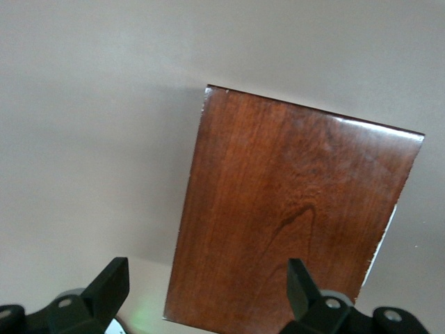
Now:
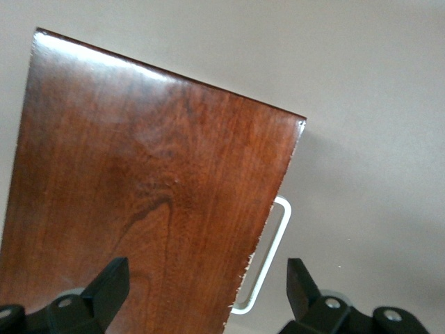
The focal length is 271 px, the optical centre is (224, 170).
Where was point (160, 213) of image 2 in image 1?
[305, 217]
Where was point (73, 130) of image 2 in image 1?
[235, 159]
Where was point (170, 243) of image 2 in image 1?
[312, 239]
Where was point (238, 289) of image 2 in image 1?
[367, 271]
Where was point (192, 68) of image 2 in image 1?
[279, 86]
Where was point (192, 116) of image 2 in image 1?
[332, 141]
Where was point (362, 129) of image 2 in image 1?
[433, 125]
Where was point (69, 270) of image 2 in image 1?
[229, 267]
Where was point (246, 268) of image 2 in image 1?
[374, 254]
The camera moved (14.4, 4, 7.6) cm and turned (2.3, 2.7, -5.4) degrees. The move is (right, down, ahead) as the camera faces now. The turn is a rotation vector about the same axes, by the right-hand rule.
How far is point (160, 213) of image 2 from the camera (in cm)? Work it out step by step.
Same point in image 1: (305, 217)
Lens distortion: small
With the camera's turn undone = (305, 217) rotated by (-2.3, -2.7, 5.4) degrees = (287, 234)
Disparity in x = 287 − 160 = 127 px
Pixels from centre = 287 − 224 = 63 px
Depth = (focal length × move right − pixels from centre × move ahead) ÷ disparity = (271 × 14.4 − 63 × 7.6) ÷ 127 = (3902.4 − 478.8) ÷ 127 = 3423.6 ÷ 127 = 27.0 cm
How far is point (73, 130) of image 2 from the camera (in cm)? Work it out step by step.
Same point in image 1: (235, 159)
Lens distortion: small
With the camera's turn undone = (235, 159) rotated by (-2.3, -2.7, 5.4) degrees = (223, 170)
Disparity in x = 223 − 73 = 150 px
Pixels from centre = 223 − 224 = -1 px
Depth = (focal length × move right − pixels from centre × move ahead) ÷ disparity = (271 × 14.4 − (-1) × 7.6) ÷ 150 = (3902.4 − (-7.6)) ÷ 150 = 3910 ÷ 150 = 26.1 cm
